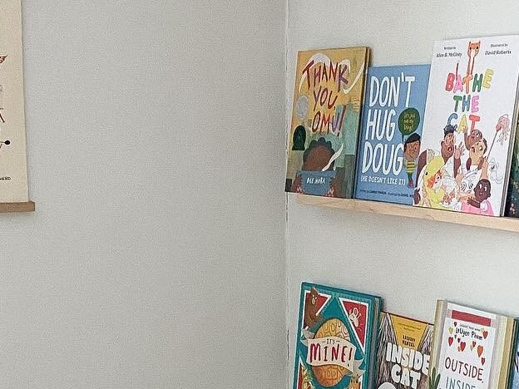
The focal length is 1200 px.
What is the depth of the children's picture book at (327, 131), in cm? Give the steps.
Opposite edges: (333, 49), (319, 196)
Real span: about 28.7 cm
Span in pixels = sqrt((333 - 319)^2 + (196 - 49)^2) = 148 px
Depth = focal length * real span / span in pixels = 1200 * 28.7 / 148 = 232.7 cm
